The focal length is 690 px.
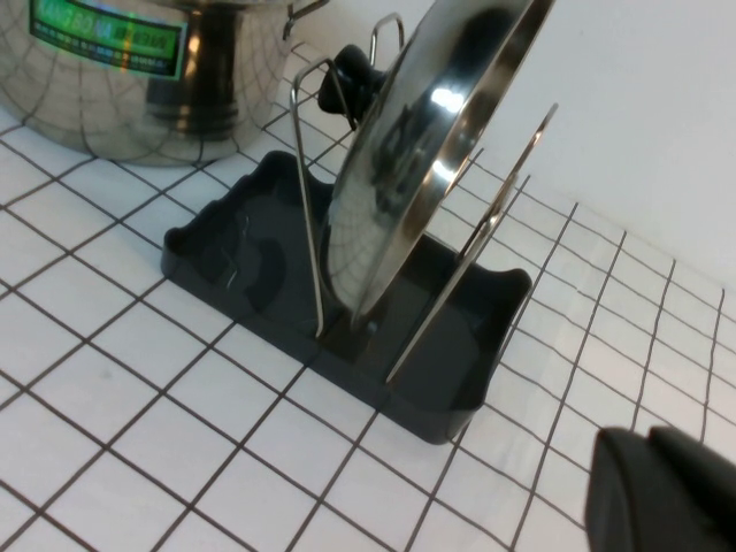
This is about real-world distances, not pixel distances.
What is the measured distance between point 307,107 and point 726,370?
398 millimetres

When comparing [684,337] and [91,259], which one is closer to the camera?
[91,259]

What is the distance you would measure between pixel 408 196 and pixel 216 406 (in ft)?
0.525

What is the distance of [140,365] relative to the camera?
36.6 centimetres

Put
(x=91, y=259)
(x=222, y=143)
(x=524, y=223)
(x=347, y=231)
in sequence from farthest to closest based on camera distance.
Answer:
(x=524, y=223) > (x=222, y=143) > (x=91, y=259) > (x=347, y=231)

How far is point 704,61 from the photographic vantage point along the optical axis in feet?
1.739

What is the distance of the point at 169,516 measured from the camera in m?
0.317

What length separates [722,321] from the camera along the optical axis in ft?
1.915

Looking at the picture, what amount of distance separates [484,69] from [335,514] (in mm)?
220

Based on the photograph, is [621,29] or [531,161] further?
[531,161]

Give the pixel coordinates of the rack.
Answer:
(345, 312)

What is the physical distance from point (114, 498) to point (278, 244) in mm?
204

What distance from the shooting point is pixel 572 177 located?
24.51 inches

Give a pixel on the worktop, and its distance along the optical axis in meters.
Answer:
(125, 424), 0.341 meters

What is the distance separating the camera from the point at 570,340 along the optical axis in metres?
0.501

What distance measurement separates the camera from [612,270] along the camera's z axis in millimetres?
580

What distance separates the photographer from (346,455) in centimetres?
37.2

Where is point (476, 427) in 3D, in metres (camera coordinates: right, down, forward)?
(0.069, 0.080, 0.416)

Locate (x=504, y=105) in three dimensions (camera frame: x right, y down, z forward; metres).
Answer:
(0.125, -0.167, 0.613)
